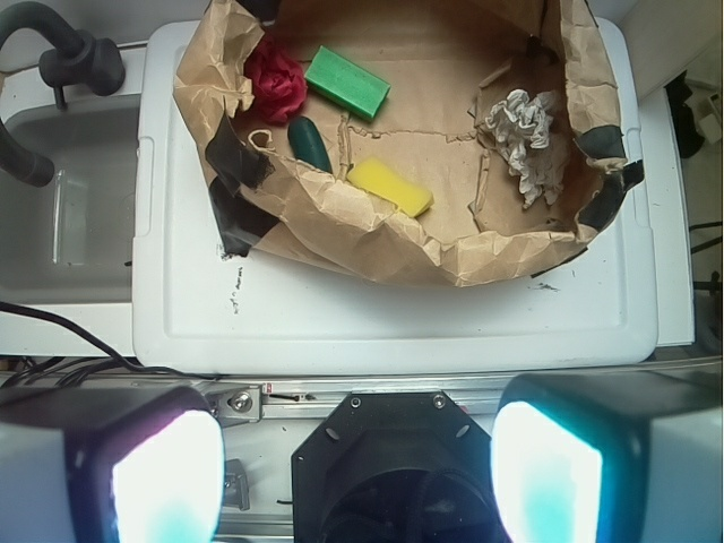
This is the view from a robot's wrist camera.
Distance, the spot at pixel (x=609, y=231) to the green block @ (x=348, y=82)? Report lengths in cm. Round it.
About 24 cm, straight-line.
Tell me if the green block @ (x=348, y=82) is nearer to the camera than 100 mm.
nope
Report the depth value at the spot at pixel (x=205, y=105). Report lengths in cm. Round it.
Close to 19 cm.
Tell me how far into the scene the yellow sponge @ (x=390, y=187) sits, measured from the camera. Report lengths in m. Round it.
The depth is 0.27 m.
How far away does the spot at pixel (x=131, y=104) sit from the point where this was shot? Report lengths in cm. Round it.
I'd estimate 30 cm.
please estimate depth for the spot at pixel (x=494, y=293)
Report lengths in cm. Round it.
29 cm.
